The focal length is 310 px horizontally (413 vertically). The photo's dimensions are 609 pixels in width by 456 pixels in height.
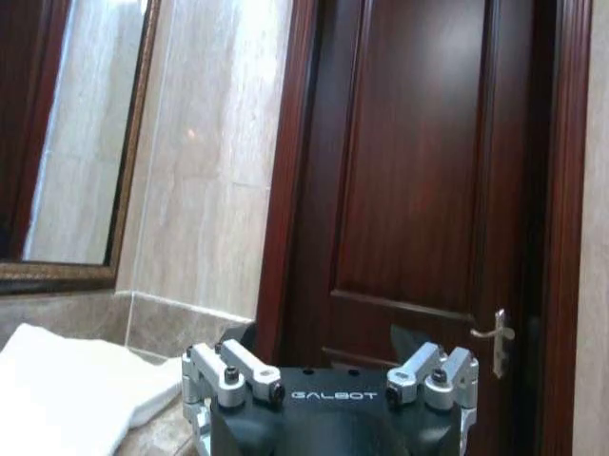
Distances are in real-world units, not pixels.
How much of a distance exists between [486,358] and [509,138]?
1.670 ft

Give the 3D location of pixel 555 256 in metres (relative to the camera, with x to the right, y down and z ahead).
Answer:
(0.648, 0.050, 0.809)

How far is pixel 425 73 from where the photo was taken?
99.9 cm

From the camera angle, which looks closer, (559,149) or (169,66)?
(559,149)

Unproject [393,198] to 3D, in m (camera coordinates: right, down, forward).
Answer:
(0.266, -0.080, 0.978)

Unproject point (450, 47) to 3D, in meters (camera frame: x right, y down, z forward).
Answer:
(0.458, -0.450, 0.997)

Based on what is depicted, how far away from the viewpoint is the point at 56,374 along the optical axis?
546mm

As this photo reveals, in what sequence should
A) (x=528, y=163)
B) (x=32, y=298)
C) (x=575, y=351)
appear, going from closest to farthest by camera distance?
(x=32, y=298), (x=575, y=351), (x=528, y=163)

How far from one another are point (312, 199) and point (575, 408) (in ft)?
2.659

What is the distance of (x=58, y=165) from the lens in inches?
35.57

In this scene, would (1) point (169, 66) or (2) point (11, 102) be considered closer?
(2) point (11, 102)

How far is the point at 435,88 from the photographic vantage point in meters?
0.992

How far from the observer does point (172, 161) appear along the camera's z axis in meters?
0.969

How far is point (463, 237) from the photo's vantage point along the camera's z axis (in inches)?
37.20

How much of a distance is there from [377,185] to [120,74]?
0.897 m

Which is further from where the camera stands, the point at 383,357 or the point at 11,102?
the point at 383,357

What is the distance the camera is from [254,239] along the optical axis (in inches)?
36.06

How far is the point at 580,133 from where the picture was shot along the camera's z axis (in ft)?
2.694

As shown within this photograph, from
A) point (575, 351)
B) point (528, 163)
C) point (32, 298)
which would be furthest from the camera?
point (528, 163)

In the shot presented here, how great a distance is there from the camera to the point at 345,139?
1.011 metres

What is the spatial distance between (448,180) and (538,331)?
0.394 metres

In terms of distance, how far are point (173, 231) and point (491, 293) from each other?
3.185ft

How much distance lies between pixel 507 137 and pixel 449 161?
183 millimetres
